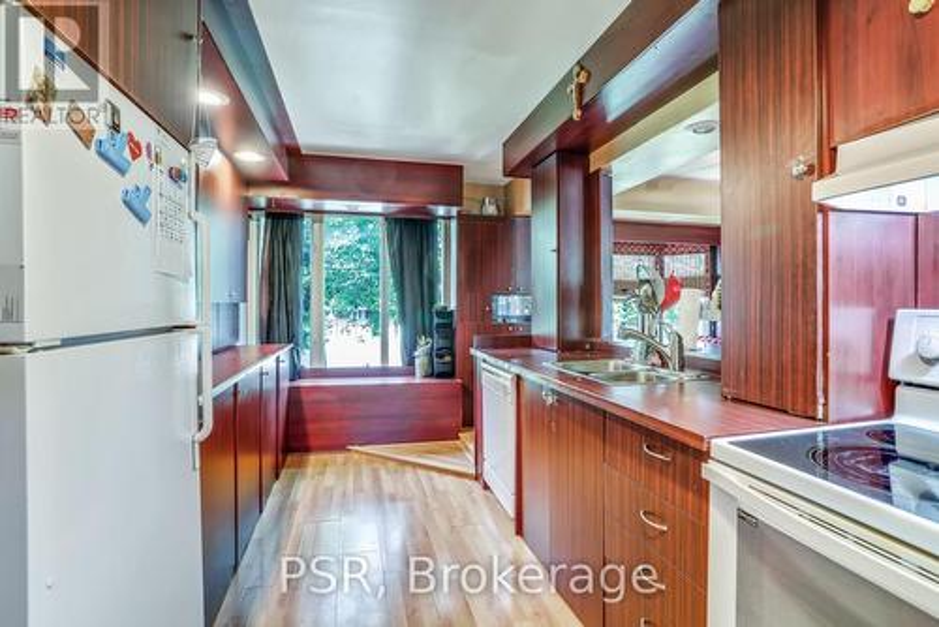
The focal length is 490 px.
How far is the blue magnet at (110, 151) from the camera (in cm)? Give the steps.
Edge pixels: (121, 132), (121, 176)
True size ~ 9.1 cm
Size in the image = 176 - 132 = 44 px
Depth = focal length * true size / size in the image = 490 * 9.1 / 44 = 101.3 cm
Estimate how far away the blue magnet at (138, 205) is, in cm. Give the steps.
Edge pixels: (144, 185), (144, 225)
True size ~ 9.3 cm
Size in the image = 225 - 185 = 40 px
Depth = focal length * true size / size in the image = 490 * 9.3 / 40 = 113.9 cm
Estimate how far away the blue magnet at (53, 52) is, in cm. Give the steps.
Edge pixels: (43, 40), (65, 65)
True size ~ 5.7 cm
Size in the image = sqrt((65 - 43)**2 + (65 - 40)**2) = 33 px
Depth = focal length * true size / size in the image = 490 * 5.7 / 33 = 84.6 cm
